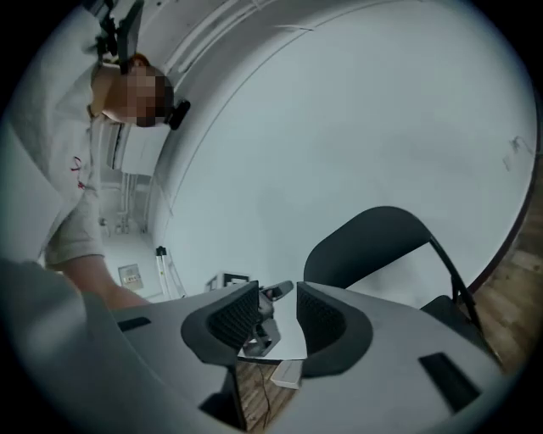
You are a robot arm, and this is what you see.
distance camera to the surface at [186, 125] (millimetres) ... 1185
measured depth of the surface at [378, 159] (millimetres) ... 425
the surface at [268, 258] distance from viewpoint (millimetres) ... 701
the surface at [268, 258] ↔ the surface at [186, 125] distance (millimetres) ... 1768
